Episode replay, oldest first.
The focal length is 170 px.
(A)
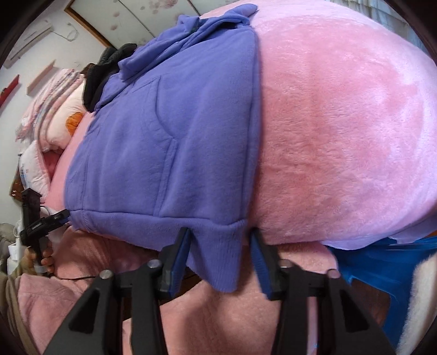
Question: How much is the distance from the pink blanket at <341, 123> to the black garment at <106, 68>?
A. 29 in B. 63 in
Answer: A. 29 in

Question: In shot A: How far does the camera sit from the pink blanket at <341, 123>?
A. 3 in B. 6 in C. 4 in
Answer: A. 3 in

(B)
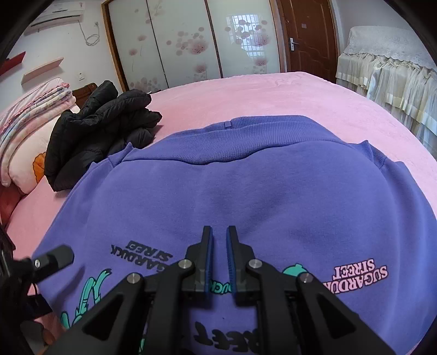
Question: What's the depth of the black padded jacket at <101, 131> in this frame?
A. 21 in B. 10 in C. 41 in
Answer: B. 10 in

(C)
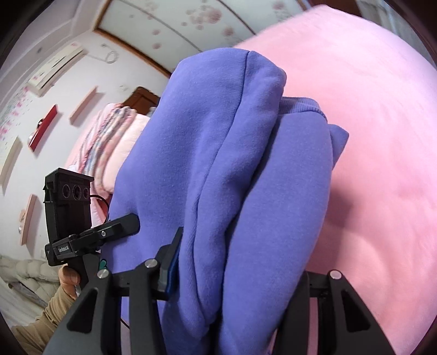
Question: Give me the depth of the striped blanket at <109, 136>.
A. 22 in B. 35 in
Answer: B. 35 in

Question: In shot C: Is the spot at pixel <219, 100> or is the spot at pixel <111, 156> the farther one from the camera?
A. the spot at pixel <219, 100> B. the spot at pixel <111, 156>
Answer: B. the spot at pixel <111, 156>

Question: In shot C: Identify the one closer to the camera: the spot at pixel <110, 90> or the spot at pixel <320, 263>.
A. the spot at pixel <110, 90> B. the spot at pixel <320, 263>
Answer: B. the spot at pixel <320, 263>

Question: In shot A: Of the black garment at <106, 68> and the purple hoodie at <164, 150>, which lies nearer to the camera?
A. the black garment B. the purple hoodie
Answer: B. the purple hoodie

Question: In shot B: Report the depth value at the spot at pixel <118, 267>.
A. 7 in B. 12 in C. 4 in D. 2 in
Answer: C. 4 in

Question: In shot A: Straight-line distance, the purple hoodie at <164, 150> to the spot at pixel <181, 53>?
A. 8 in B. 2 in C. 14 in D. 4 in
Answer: A. 8 in

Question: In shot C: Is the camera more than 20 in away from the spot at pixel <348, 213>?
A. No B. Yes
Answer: A. No

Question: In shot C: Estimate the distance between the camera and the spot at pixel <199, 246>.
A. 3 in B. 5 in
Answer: A. 3 in

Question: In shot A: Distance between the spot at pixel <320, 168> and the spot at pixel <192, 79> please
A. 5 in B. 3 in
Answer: A. 5 in

